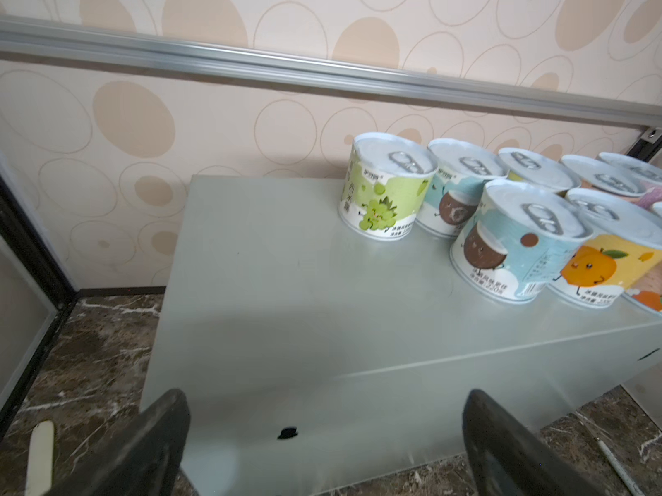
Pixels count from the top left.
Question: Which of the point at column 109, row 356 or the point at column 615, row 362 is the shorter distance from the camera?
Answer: the point at column 615, row 362

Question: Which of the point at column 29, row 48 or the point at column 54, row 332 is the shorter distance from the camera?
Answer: the point at column 29, row 48

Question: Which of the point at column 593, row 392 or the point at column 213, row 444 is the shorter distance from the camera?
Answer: the point at column 213, row 444

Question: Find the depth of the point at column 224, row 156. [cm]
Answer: 46.7 centimetres

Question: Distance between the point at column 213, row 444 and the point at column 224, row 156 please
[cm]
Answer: 40.8 centimetres

